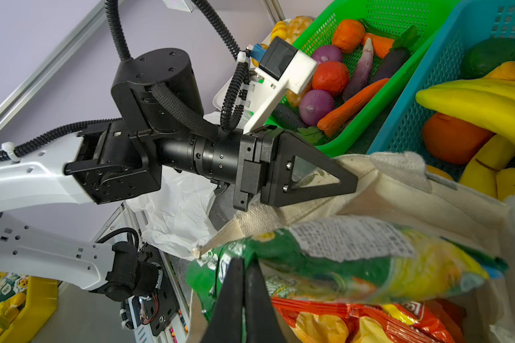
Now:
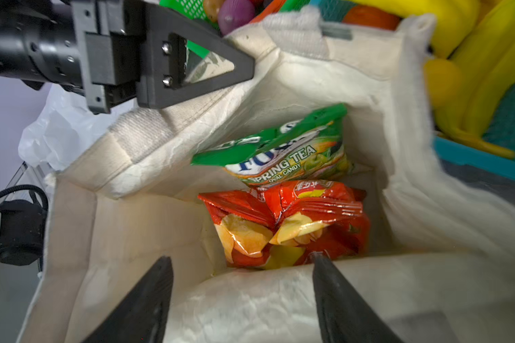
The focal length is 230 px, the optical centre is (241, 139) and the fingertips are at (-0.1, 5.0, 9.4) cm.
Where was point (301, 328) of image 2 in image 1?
out of view
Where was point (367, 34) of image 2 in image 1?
[472, 193]
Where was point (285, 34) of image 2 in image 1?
[389, 168]
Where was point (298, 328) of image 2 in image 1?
out of view
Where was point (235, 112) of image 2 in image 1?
[332, 217]
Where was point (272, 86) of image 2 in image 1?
[368, 195]
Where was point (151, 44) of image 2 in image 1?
[279, 162]
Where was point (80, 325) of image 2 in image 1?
out of view
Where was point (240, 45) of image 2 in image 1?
[345, 164]
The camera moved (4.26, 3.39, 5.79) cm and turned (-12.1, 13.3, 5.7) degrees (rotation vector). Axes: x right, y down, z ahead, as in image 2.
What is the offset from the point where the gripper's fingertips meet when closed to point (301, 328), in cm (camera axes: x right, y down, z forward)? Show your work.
Match in image 1: out of view, so can't triangulate
Estimated depth ≈ 12.6 cm
Right of the camera ≈ 3.3 cm
Down from the camera ≈ 9.8 cm
From the fingertips = (right, down, depth) − fingertips = (3.3, 9.8, 12.6) − (-0.1, 5.0, 9.4) = (3.4, 4.8, 3.2) cm
If I closed now, would that point be between the fingertips? no
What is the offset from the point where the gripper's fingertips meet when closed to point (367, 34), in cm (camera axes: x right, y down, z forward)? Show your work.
Match in image 1: (472, 193)
Lens distortion: small, but non-square pixels can throw off triangulation
Estimated depth ≈ 11.3 cm
Right of the camera ≈ 6.2 cm
Down from the camera ≈ -4.8 cm
From the fingertips = (right, down, depth) − fingertips = (6.2, -4.8, 11.3) − (-0.1, 5.0, 9.4) = (6.3, -9.8, 1.9) cm
If I closed now, would that point be between the fingertips? no
